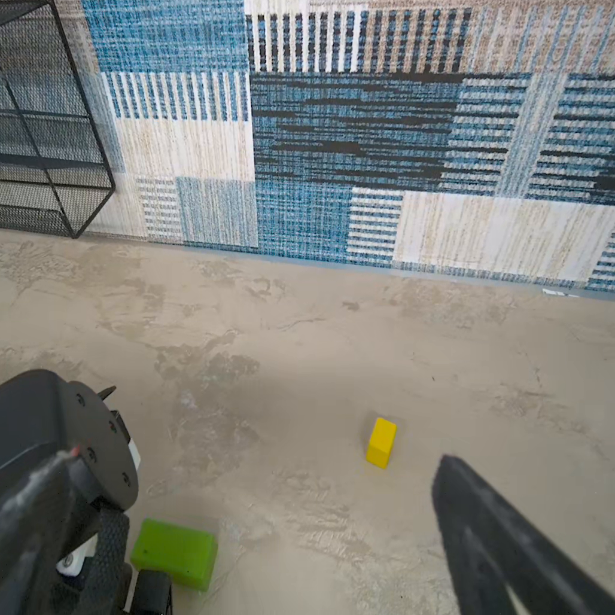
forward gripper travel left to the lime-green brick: 0.124 m.
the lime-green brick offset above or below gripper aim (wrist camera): 0.248 m down.
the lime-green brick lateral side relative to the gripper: Left.
